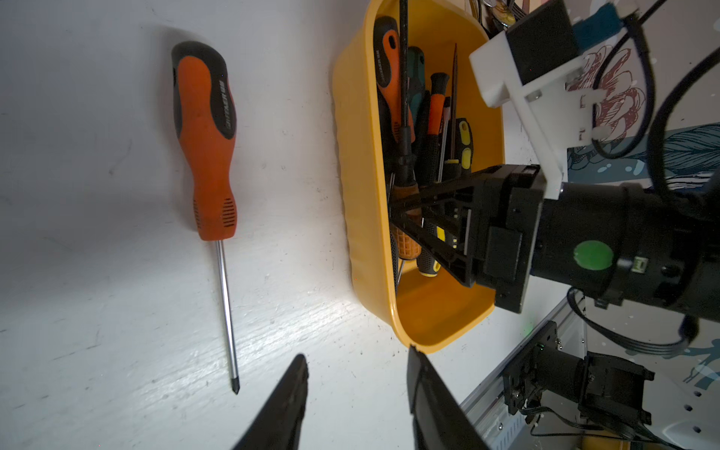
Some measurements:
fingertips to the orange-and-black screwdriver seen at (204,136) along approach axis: 3.0 inches
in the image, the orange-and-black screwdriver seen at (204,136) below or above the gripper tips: Above
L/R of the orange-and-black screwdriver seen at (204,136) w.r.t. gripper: Left
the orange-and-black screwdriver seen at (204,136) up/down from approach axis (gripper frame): 2.6 inches up
